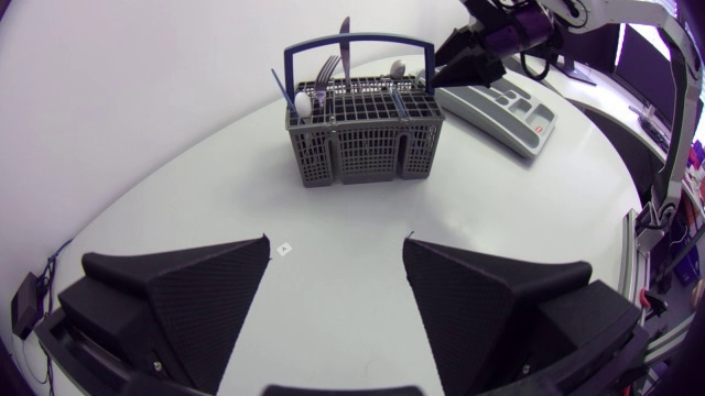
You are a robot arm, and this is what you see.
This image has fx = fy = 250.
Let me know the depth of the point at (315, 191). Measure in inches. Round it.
16 inches
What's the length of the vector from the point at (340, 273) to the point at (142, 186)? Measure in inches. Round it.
19 inches
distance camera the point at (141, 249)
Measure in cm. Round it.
32 centimeters
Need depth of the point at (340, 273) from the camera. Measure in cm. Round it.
30 centimeters
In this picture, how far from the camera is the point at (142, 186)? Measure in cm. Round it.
43 centimeters
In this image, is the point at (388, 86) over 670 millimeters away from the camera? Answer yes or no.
no
